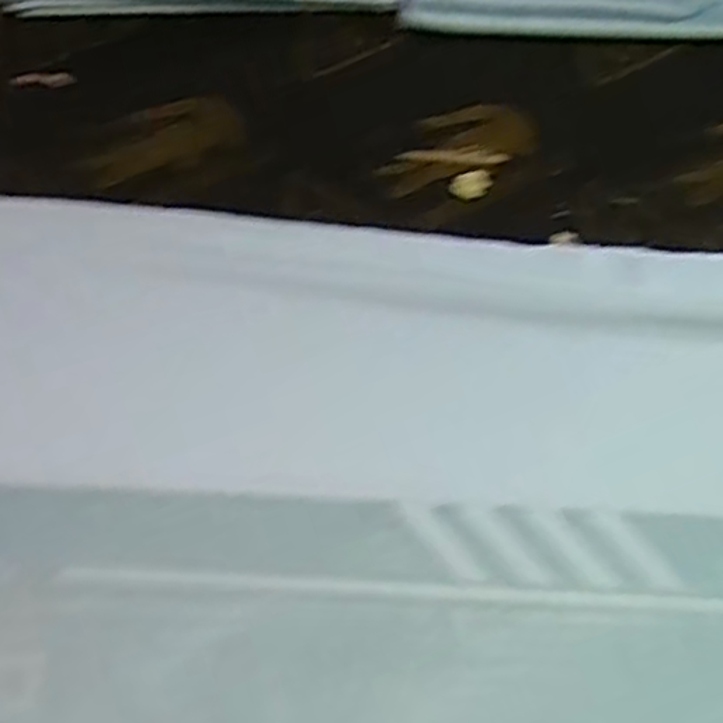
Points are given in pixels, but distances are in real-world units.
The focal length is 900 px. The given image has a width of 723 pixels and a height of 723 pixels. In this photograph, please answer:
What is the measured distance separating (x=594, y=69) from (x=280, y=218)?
24.6 cm

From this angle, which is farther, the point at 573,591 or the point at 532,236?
the point at 532,236

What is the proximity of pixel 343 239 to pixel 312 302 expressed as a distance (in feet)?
0.15

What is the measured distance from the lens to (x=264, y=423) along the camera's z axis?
613 mm

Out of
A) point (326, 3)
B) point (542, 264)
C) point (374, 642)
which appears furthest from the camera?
point (326, 3)

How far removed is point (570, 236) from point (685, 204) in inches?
3.13

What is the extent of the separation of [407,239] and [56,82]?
269 millimetres

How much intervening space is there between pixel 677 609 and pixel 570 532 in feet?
0.24

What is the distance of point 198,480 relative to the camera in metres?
0.61

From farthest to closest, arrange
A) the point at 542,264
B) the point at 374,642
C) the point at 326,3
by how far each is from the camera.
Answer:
the point at 326,3
the point at 542,264
the point at 374,642

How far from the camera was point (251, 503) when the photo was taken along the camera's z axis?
0.52 meters

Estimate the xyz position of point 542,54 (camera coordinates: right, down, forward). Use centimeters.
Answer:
(12.5, -21.1, 65.2)

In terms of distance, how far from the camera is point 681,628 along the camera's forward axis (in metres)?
0.51

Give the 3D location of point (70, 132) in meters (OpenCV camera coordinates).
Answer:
(-0.197, -0.153, 0.614)

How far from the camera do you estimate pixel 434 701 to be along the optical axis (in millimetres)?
488

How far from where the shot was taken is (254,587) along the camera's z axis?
49.9 centimetres

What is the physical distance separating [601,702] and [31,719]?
32.1cm

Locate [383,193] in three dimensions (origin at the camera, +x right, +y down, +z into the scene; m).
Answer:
(0.014, -0.110, 0.609)

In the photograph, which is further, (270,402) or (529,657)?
(270,402)

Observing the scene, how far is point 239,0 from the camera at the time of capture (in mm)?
641

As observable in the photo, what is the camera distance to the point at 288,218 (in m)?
0.60

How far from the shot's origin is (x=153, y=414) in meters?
0.60

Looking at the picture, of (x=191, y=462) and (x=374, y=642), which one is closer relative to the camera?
(x=374, y=642)
